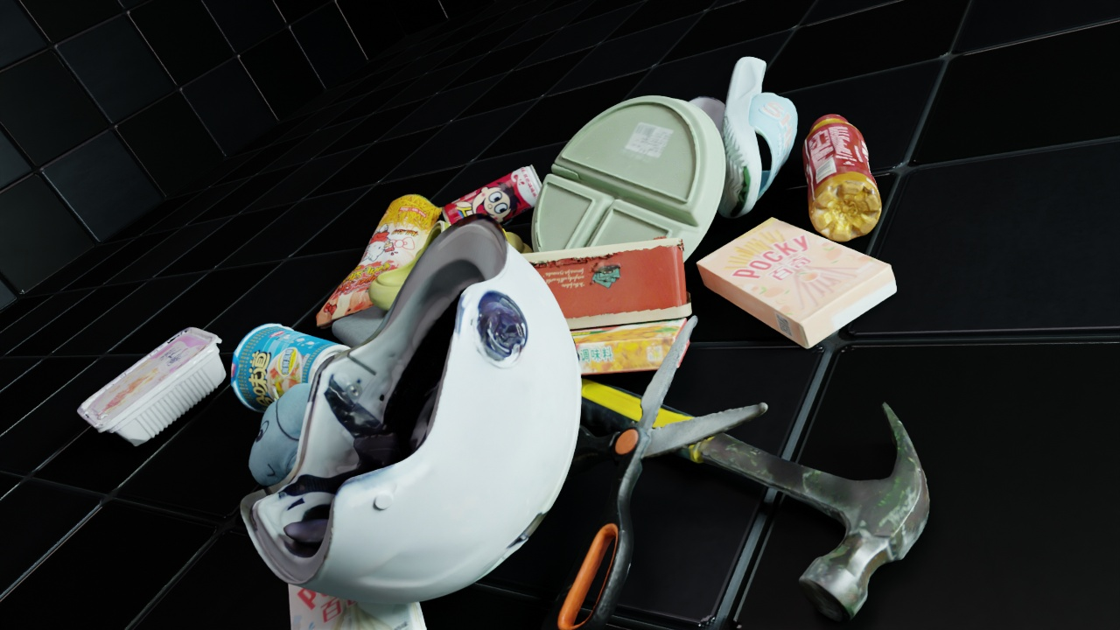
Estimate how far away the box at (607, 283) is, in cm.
68.6
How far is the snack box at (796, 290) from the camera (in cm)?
65.5
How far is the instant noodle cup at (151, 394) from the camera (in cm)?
102.1
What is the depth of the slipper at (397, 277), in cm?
88.5
